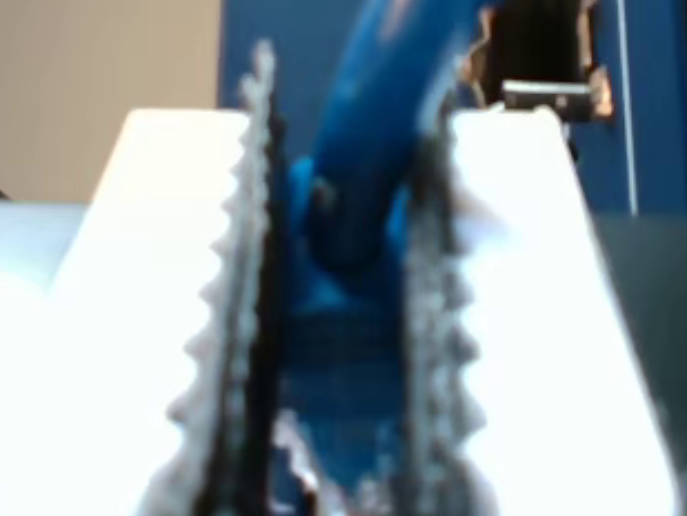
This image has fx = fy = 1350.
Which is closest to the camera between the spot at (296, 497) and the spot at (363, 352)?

the spot at (363, 352)

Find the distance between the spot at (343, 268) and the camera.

~10.8 centimetres

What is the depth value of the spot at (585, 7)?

~14.2 centimetres

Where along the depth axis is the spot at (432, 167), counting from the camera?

~9.8 centimetres

